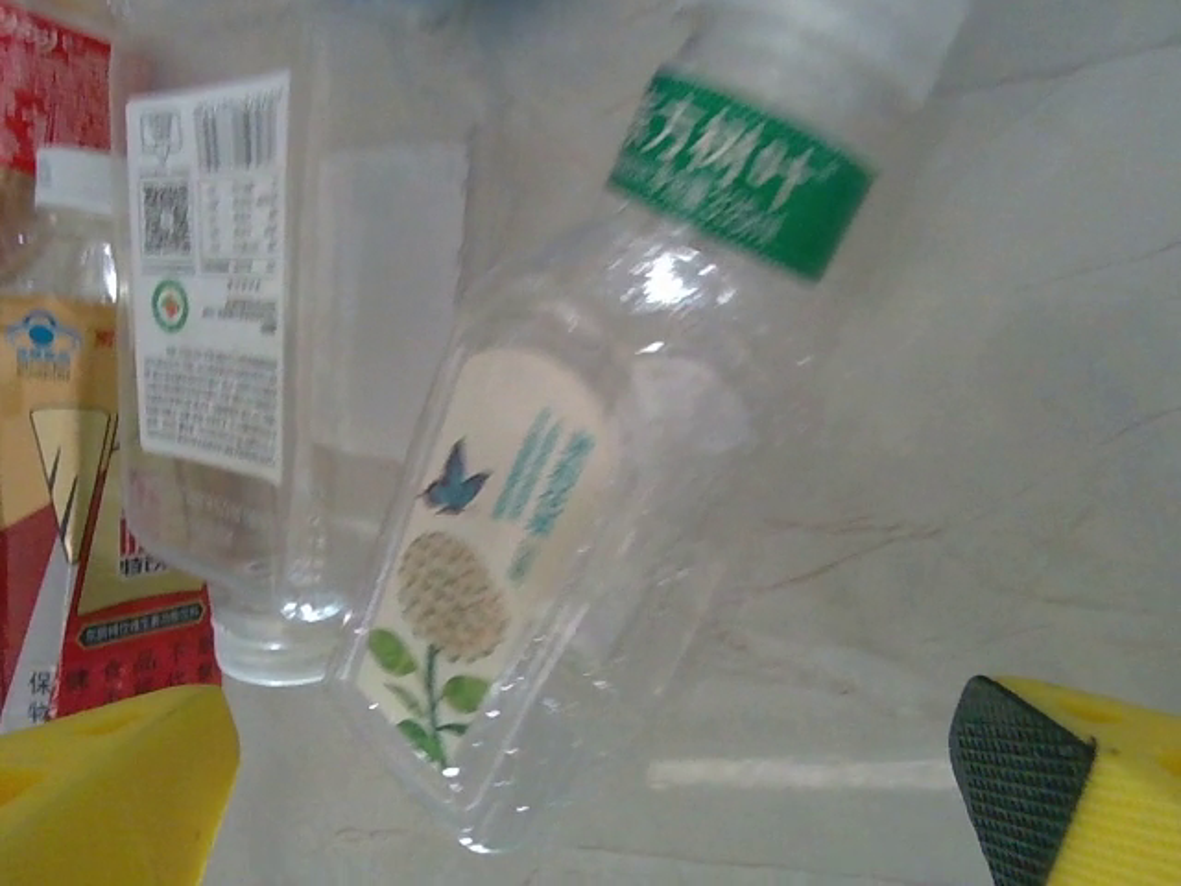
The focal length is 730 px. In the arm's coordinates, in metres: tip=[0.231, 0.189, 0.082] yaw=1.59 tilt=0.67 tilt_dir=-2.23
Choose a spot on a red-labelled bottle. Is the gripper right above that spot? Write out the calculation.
Red-labelled bottle: at (47, 462)
Spot straight below the gripper: (773, 591)
Error right in the image ~ -0.189 m
Error up in the image ~ 0.027 m
Image right, in the arm's axes = (cos(yaw), sin(yaw)) = (cos(1.59), sin(1.59)) = (-0.019, 1.000)
Image up, in the arm's axes = (-sin(yaw), cos(yaw)) = (-1.000, -0.019)
Move = error right * image right + error up * image up = -0.189 * (-0.019, 1.000) + 0.027 * (-1.000, -0.019) = (-0.023, -0.190) m
New position = tip + move = (0.231, 0.189) + (-0.023, -0.190) = (0.208, -0.001) m
Distance to move = sqrt((-0.023)**2 + (-0.190)**2) = 0.191 m
Lined up (within 0.02 m)? 0.191 >= 0.02, so no
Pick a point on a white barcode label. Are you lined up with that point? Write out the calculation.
White barcode label: at (213, 351)
Spot straight below the gripper: (773, 591)
Error right in the image ~ -0.118 m
Error up in the image ~ 0.054 m
Image right, in the arm's axes = (cos(yaw), sin(yaw)) = (cos(1.59), sin(1.59)) = (-0.019, 1.000)
Image up, in the arm's axes = (-sin(yaw), cos(yaw)) = (-1.000, -0.019)
Move = error right * image right + error up * image up = -0.118 * (-0.019, 1.000) + 0.054 * (-1.000, -0.019) = (-0.052, -0.119) m
New position = tip + move = (0.231, 0.189) + (-0.052, -0.119) = (0.179, 0.070) m
Distance to move = sqrt((-0.052)**2 + (-0.119)**2) = 0.130 m
Lined up (within 0.02 m)? 0.130 >= 0.02, so no
